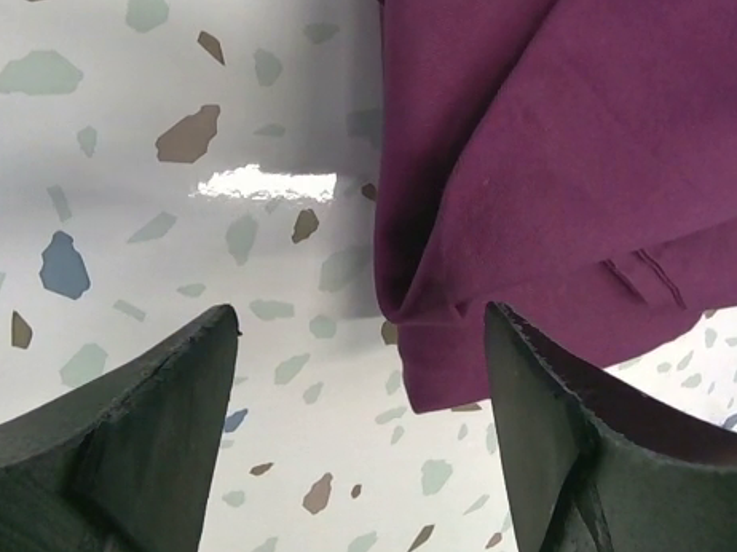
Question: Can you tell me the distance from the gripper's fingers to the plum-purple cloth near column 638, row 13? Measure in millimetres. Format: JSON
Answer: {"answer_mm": 121}

